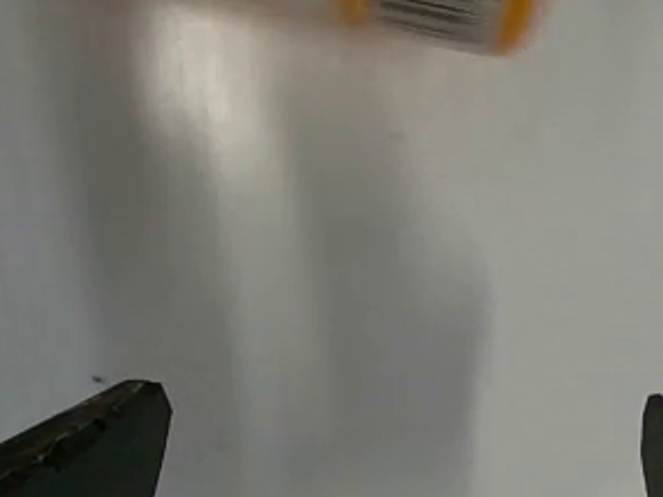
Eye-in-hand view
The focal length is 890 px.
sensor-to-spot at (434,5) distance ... 0.126 meters
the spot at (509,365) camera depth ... 0.208 meters
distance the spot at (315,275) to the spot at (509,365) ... 0.053 meters
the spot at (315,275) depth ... 0.192 meters
